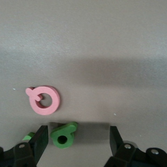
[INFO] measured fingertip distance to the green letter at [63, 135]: 2.0 centimetres
